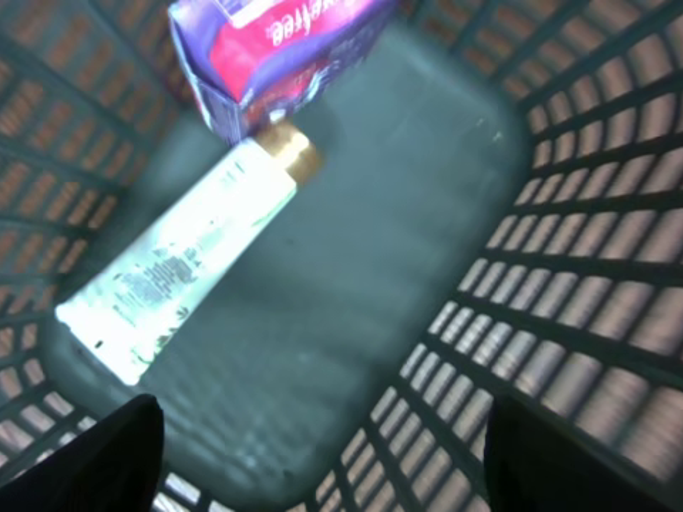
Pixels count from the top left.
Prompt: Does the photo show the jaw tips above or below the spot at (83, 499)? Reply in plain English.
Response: The jaw tips appear above the spot at (83, 499) in the photo.

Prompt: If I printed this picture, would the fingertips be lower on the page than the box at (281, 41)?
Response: Yes.

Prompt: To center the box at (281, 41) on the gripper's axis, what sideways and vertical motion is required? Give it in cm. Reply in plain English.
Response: The in-plane displacement from the gripper axis to the box at (281, 41) amounts to 1.7 centimeters left and 6.8 centimeters up.

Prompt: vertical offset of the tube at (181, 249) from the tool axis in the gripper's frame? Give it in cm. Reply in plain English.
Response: The TCP, moving up or down in the tool frame to center on the tube at (181, 249), needs to go 5.5 centimeters down.

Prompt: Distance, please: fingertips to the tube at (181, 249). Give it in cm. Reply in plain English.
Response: The distance separating the tube at (181, 249) from the fingertips is 22.5 centimeters.

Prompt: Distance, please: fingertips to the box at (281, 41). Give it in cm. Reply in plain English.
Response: The distance separating the box at (281, 41) from the fingertips is 18.1 centimeters.

